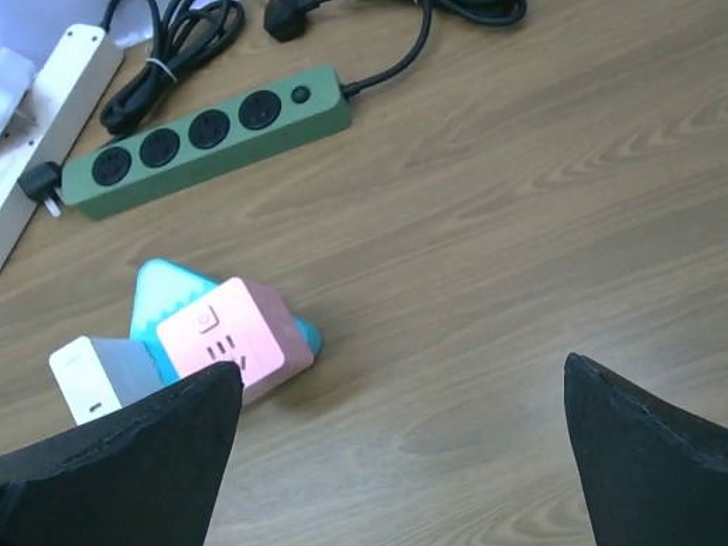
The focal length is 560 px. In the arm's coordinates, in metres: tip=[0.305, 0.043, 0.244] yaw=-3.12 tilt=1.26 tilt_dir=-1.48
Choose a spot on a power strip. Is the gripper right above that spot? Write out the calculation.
Power strip: at (290, 112)
Spot straight below the gripper: (493, 457)
Gap right in the picture ~ -0.137 m
Gap up in the picture ~ 0.261 m
Picture right, in the arm's axes = (cos(yaw), sin(yaw)) = (cos(-3.12), sin(-3.12)) = (-1.000, -0.022)
Picture up, in the arm's axes = (-sin(yaw), cos(yaw)) = (0.022, -1.000)
Move = gap right * picture right + gap up * picture up = -0.137 * (-1.000, -0.022) + 0.261 * (0.022, -1.000) = (0.143, -0.258) m
Goal = tip + move = (0.305, 0.043) + (0.143, -0.258) = (0.448, -0.215) m
Length of the move = sqrt(0.143**2 + (-0.258)**2) = 0.295 m
Lined up (within 0.02 m)? 0.295 >= 0.02, so no
